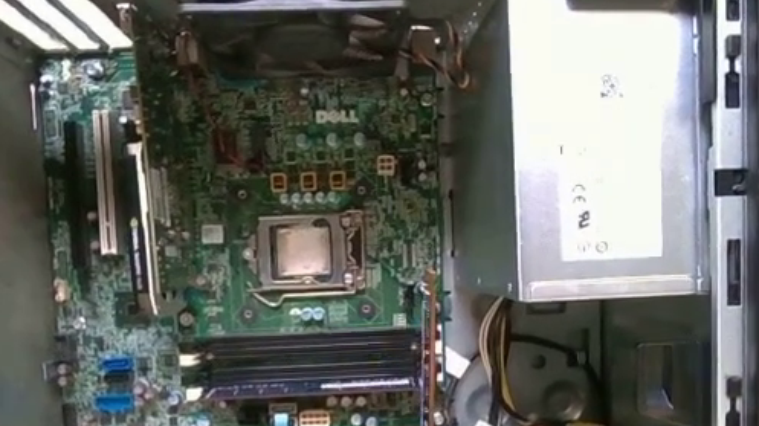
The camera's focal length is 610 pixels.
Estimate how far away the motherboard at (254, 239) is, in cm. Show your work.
Actual span: about 24.4 cm
Opposite edges: (52, 245), (440, 235)
Apparent span = sqrt((440 - 52)^2 + (245 - 235)^2) = 388 px
Distance from the camera = focal length * actual span / apparent span = 610 * 24.4 / 388 = 38.4 cm
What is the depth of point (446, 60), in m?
0.336
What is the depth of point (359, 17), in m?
0.248
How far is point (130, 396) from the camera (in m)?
0.380
